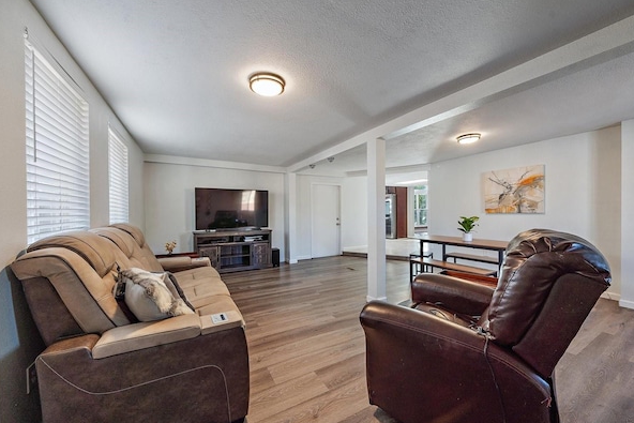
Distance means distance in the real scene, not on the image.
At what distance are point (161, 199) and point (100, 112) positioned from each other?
2.76 metres

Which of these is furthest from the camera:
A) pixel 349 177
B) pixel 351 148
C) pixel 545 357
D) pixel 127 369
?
pixel 349 177

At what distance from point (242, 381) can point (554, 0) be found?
2.62 metres

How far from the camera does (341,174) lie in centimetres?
672

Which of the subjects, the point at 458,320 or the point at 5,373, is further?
the point at 458,320

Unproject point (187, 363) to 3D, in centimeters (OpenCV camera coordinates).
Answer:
(-64, 76, 122)

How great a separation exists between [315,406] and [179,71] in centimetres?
257

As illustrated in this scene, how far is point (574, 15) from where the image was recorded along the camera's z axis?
1376mm

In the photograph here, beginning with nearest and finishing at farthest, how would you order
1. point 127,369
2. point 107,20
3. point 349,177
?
point 127,369 < point 107,20 < point 349,177

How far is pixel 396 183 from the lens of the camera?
8.85 m

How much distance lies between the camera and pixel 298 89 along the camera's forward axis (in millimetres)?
2237

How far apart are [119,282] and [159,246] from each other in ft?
12.7

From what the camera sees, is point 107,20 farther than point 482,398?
Yes

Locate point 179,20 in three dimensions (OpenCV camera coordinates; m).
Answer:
(-0.79, -1.10, 1.44)

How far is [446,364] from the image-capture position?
1096mm

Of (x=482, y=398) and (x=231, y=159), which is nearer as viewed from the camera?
(x=482, y=398)

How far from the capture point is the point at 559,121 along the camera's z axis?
9.61 feet

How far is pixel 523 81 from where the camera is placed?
1.80 m

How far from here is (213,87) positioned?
2.20m

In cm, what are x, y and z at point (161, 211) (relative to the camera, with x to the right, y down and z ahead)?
(-302, 0, 480)

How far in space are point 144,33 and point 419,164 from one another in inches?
204

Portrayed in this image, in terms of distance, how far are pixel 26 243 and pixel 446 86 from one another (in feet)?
9.93

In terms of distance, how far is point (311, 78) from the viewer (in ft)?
6.74
